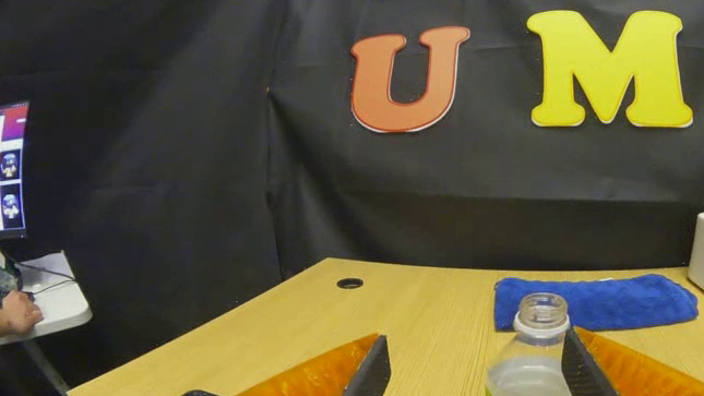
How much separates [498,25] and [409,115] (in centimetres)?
29.0

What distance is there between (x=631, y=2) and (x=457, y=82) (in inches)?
16.97

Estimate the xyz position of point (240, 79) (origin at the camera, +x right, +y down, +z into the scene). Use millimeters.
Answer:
(-306, -329, 811)

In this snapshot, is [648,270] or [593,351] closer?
[593,351]

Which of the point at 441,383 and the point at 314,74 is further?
the point at 314,74

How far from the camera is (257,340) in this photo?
44.4 centimetres

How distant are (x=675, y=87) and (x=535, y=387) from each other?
26.07 inches

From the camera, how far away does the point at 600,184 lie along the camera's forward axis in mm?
501

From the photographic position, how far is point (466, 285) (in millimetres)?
586

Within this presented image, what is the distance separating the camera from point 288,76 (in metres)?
0.850

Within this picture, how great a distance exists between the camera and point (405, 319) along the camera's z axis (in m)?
0.486

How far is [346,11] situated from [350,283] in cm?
74.3

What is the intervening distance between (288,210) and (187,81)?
17.62 inches

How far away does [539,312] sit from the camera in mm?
138

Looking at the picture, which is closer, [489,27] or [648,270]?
[648,270]

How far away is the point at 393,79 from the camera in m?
0.726

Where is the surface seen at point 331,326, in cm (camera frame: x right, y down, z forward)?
(-4.2, 21.2, 48.2)

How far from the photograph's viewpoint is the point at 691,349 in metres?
0.228

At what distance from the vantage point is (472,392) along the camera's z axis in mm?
288

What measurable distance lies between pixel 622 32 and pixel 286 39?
82.2cm

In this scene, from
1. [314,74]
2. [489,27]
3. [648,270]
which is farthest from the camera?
[314,74]

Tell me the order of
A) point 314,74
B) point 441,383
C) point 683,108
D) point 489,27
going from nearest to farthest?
1. point 441,383
2. point 683,108
3. point 489,27
4. point 314,74

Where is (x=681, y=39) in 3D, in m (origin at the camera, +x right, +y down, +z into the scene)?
(0.596, -0.368, 0.368)
